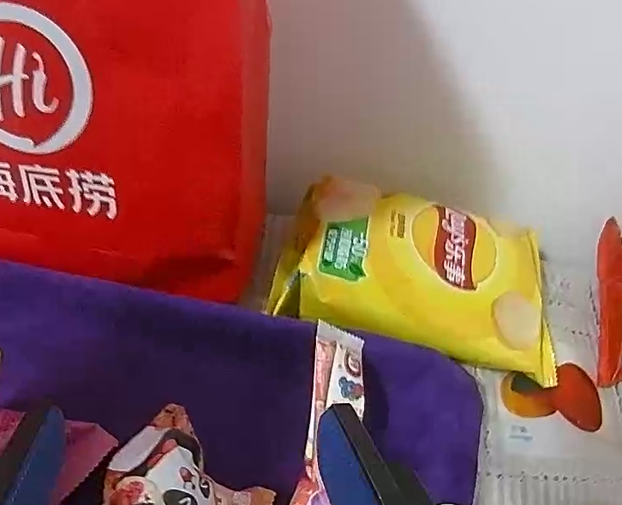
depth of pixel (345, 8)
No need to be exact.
The camera is 31 cm from pixel (345, 8).

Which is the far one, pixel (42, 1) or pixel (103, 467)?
My answer is pixel (103, 467).

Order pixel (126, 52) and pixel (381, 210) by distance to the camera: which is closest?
Pixel (126, 52) is in front.

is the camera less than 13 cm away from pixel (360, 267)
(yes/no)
no

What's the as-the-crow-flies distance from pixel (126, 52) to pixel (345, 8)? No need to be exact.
roughly 17 cm

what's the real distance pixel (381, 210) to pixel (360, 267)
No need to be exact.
My estimate is 5 cm.

